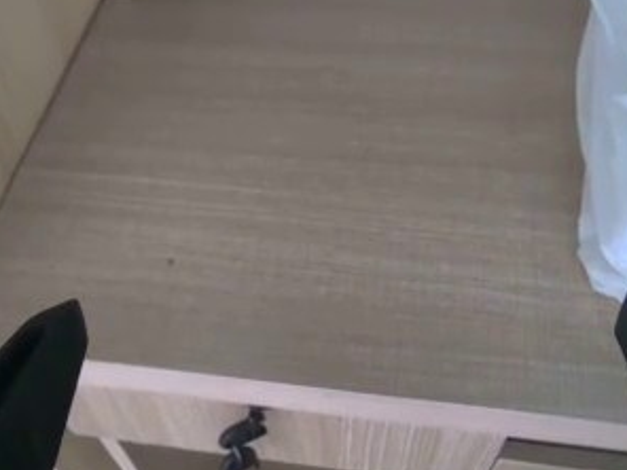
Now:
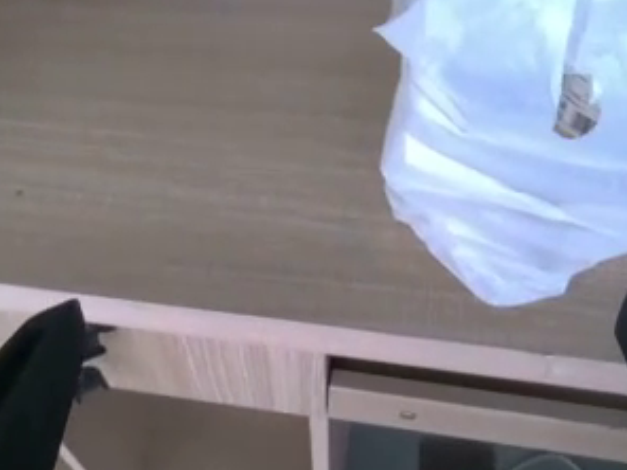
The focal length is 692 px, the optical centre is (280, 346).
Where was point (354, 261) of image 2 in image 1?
[549, 337]
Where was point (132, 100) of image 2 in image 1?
[274, 155]
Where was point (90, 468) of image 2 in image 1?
out of view
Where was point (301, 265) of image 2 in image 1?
[493, 343]
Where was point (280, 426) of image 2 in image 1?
hidden
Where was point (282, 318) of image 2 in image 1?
[483, 404]
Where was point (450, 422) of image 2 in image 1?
out of view
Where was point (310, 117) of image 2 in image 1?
[469, 173]
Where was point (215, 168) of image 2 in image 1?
[378, 232]
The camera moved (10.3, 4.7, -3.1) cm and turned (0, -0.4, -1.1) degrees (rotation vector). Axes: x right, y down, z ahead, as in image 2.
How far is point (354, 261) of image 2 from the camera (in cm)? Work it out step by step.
Match in image 1: (549, 337)
Lens distortion: small
With the camera's turn undone = (549, 337) rotated by (0, 0.4, 1.1) degrees = (555, 342)
Shift in x = 555 - 354 = 201 px
Pixels from centre = 555 - 280 = 275 px
Depth = (focal length · move right - pixels from centre · move ahead) / shift = (692 · 10.3 - 275 · (-3.1)) / 201 = (7127.6 - (-852.5)) / 201 = 7980.1 / 201 = 39.7 cm
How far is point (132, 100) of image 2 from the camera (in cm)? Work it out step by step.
Match in image 1: (274, 155)
Lens distortion: small
With the camera's turn undone = (274, 155) rotated by (0, 0.4, 1.1) degrees = (282, 155)
Shift in x = 282 - 132 = 150 px
Pixels from centre = 282 - 280 = 2 px
Depth = (focal length · move right - pixels from centre · move ahead) / shift = (692 · 10.3 - 2 · (-3.1)) / 150 = (7127.6 - (-6.2)) / 150 = 7133.8 / 150 = 47.6 cm
